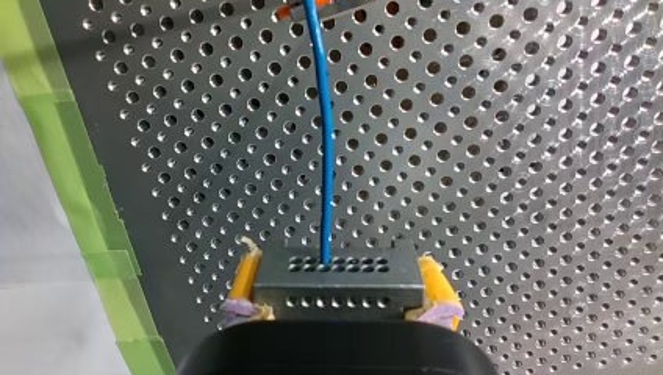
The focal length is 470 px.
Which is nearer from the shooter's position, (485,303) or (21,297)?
(485,303)

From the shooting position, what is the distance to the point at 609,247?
0.351 m

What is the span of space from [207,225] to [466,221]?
196 millimetres

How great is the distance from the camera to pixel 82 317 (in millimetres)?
412

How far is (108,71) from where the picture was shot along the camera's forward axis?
1.028 ft

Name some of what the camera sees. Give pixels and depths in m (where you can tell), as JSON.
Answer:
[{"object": "blue cable", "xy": [329, 157]}, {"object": "perforated table", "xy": [507, 157], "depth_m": 0.324}, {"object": "dark perforated connector", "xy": [340, 282]}]

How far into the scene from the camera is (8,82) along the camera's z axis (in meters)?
0.322

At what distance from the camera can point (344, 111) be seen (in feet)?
1.044

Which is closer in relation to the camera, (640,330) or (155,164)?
(155,164)

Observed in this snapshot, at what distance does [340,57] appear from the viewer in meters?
0.304

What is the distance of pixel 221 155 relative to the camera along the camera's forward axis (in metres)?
0.335

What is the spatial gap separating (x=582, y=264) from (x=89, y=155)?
1.225 ft

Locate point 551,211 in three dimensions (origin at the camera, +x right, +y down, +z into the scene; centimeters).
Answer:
(15.7, 0.8, 34.1)

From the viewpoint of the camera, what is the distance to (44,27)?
30.3 cm

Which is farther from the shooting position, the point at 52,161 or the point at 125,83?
the point at 52,161

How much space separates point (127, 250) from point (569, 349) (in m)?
0.371

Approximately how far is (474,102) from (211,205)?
20.1cm

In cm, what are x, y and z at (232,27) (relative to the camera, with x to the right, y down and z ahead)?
(-6.4, -10.9, 29.7)
